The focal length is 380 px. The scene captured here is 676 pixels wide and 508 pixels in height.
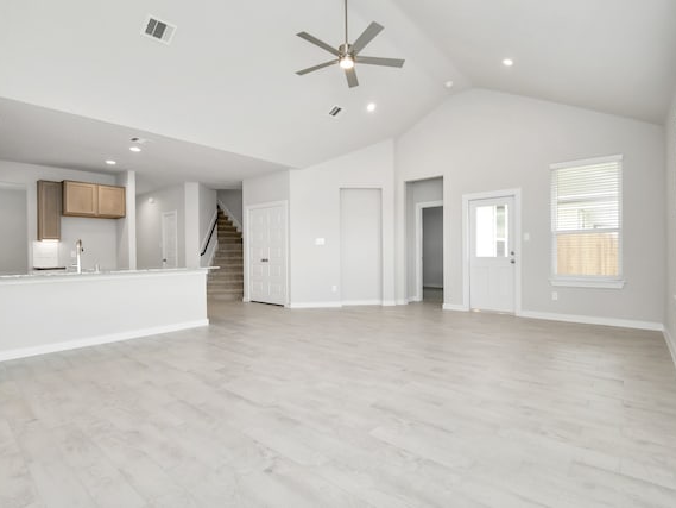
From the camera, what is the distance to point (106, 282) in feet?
16.4

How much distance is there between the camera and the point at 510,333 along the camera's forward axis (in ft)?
16.9

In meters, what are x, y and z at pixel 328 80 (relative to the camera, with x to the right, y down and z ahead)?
(-0.13, -2.49, 5.53)

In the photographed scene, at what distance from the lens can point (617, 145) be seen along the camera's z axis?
5.47 m

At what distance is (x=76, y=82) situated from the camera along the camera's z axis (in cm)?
415

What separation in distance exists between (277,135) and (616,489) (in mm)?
6003

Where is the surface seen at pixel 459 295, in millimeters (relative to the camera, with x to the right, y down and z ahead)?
(2313, 792, 7248)

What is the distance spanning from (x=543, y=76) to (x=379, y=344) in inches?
166

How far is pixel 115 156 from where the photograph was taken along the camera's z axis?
641 centimetres

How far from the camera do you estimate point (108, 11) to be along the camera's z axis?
3.62 m

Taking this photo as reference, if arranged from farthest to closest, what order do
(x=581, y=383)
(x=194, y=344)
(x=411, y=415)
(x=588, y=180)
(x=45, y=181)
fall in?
1. (x=45, y=181)
2. (x=588, y=180)
3. (x=194, y=344)
4. (x=581, y=383)
5. (x=411, y=415)

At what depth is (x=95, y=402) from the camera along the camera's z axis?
2.96 metres

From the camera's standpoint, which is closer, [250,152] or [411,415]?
[411,415]

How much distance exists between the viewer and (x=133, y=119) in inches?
192

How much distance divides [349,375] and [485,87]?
5.70m

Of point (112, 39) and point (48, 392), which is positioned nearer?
point (48, 392)

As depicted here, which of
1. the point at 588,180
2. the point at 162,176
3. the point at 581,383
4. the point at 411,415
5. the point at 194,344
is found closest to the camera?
the point at 411,415

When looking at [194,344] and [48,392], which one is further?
[194,344]

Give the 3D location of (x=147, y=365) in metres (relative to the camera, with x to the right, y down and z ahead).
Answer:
(-1.89, 1.12, 3.89)

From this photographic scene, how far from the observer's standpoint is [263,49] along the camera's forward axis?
4624 mm

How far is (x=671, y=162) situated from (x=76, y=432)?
6135mm

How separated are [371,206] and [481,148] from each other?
2441mm

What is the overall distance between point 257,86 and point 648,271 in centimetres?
597
